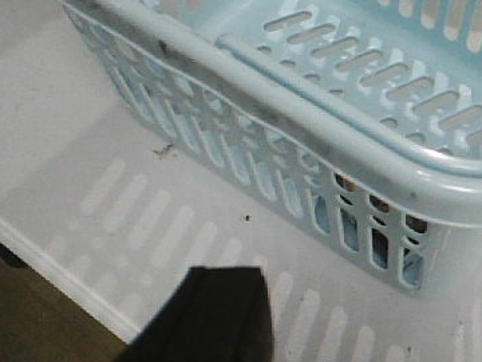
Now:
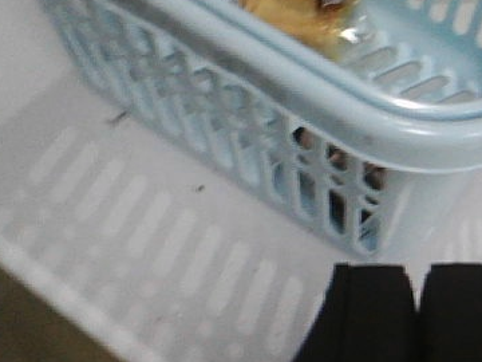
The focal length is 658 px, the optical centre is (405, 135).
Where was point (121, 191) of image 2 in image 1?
[167, 223]
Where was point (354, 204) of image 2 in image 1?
[396, 243]
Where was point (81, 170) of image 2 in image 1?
[129, 204]
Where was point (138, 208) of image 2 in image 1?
[183, 241]
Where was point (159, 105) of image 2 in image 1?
[204, 138]
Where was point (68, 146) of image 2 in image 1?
[117, 180]
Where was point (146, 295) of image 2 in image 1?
hidden
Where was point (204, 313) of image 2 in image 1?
hidden
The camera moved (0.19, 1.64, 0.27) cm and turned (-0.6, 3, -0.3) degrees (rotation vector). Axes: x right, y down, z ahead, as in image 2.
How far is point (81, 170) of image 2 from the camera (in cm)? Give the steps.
Match in image 1: (129, 204)
Lens distortion: small
Without the rotation = (129, 204) rotated by (0.6, -3, 0.3) degrees = (88, 197)
Disparity in y = 197 - 170 = 27 px
Pixels from centre = 197 - 135 = 62 px
Depth = (focal length · move down - pixels from centre · move ahead) / disparity = (658 · 1.64 - 62 · 0.27) / 27 = (1079.12 - 16.74) / 27 = 1062.38 / 27 = 39.3 cm
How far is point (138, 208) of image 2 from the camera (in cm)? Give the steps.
Match in image 1: (183, 241)
Lens distortion: small
Without the rotation = (183, 241) rotated by (0.6, -3, 0.3) degrees = (144, 235)
Disparity in y = 235 - 208 = 27 px
Pixels from centre = 235 - 135 = 100 px
Depth = (focal length · move down - pixels from centre · move ahead) / disparity = (658 · 1.64 - 100 · 0.27) / 27 = (1079.12 - 27) / 27 = 1052.12 / 27 = 39.0 cm
